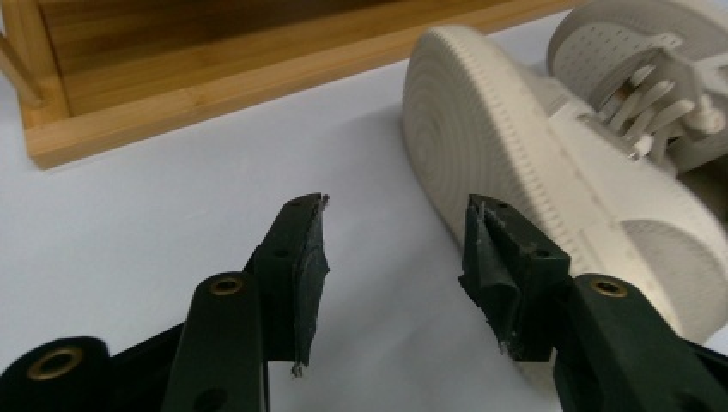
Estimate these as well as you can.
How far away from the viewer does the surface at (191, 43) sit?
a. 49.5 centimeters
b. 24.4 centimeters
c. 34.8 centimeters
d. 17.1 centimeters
b. 24.4 centimeters
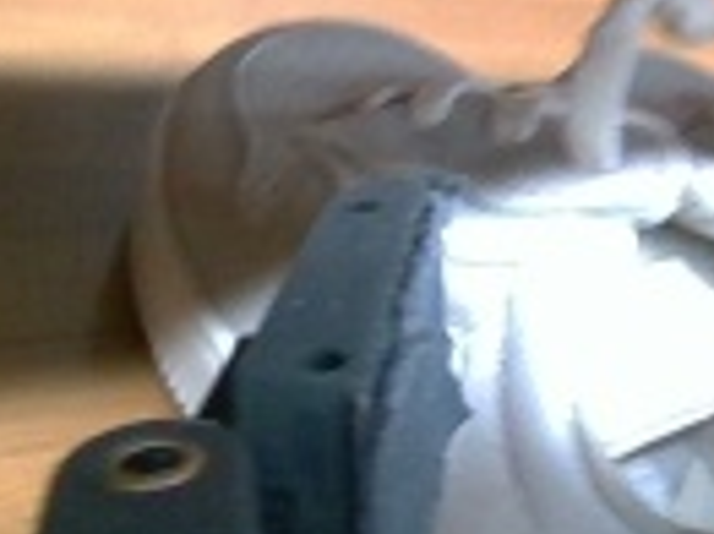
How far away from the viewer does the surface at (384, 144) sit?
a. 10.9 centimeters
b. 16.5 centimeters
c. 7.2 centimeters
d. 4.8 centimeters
b. 16.5 centimeters
